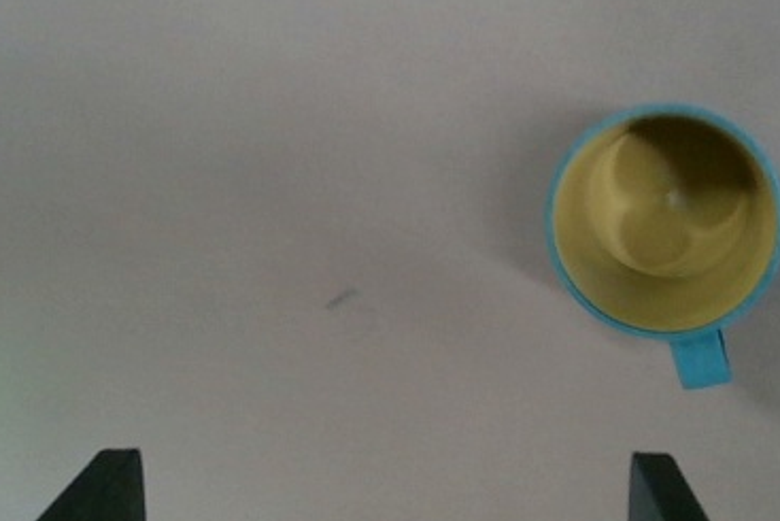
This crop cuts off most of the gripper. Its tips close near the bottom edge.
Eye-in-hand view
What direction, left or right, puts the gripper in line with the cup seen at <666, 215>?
right
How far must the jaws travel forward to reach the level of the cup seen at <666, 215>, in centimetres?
21.8
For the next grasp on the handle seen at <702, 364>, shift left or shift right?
right
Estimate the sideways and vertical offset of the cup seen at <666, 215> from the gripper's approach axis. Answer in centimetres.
right 11.5; up 3.0
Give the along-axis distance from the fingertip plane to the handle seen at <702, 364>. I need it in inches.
5.1
